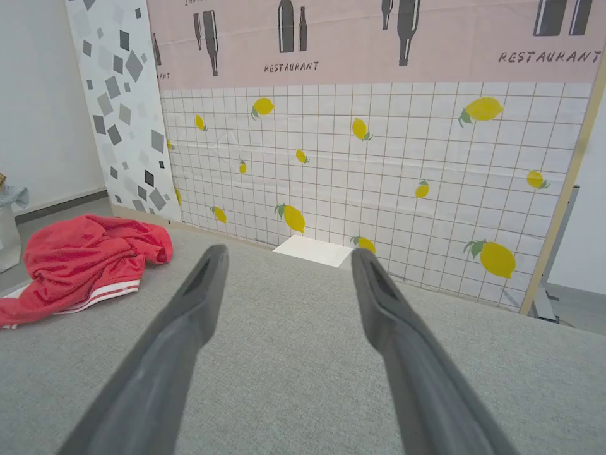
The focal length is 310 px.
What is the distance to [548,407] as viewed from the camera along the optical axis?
0.250 meters

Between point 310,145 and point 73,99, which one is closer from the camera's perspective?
point 310,145

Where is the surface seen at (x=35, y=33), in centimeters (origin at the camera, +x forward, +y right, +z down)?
(136.3, -130.8, -95.1)

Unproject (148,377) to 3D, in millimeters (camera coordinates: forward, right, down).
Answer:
(61, -32, 31)

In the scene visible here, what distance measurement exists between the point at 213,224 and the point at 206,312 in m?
1.206

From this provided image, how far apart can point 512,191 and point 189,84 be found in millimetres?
1004

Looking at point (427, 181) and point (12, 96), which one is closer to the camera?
point (427, 181)

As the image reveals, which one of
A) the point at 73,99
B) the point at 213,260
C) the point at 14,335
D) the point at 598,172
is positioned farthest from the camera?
the point at 73,99

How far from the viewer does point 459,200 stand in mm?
793

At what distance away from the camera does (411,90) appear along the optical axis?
75.7 centimetres

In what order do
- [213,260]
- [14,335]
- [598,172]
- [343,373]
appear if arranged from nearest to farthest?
[213,260], [343,373], [14,335], [598,172]

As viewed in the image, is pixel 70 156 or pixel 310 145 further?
pixel 70 156

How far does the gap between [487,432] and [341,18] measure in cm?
89.9

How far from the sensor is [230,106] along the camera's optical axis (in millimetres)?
994

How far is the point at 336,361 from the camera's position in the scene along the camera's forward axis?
28.7cm

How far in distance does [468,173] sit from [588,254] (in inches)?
17.27

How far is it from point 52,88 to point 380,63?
1695 millimetres

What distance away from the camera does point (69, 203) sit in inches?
67.07

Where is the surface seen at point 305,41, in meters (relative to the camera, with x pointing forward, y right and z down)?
(0.820, 0.006, -0.494)

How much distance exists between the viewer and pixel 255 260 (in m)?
0.482

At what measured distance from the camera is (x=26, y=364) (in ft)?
0.914

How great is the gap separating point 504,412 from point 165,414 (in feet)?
0.916

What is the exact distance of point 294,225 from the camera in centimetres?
105.5
